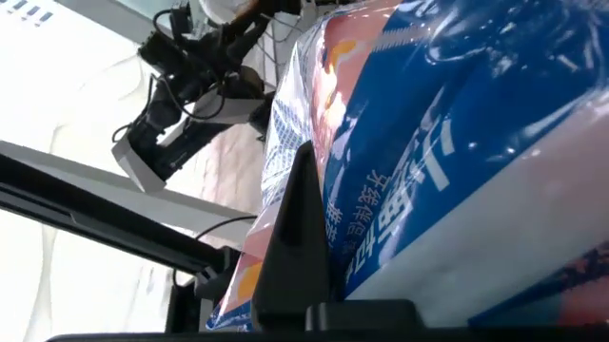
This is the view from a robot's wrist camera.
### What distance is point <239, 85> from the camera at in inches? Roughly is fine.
approx. 18 inches

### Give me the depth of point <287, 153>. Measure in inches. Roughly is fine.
approx. 5 inches

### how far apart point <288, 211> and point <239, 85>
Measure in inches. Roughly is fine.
approx. 16 inches

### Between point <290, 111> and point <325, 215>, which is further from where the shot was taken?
point <290, 111>

